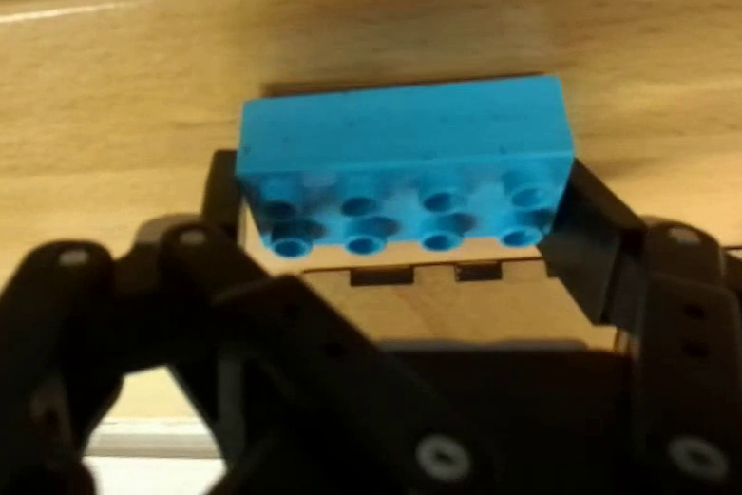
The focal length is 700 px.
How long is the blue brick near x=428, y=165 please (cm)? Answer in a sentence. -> It measures roughly 6.6 centimeters.
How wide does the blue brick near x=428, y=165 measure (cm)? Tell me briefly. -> Probably around 3.4 centimeters.
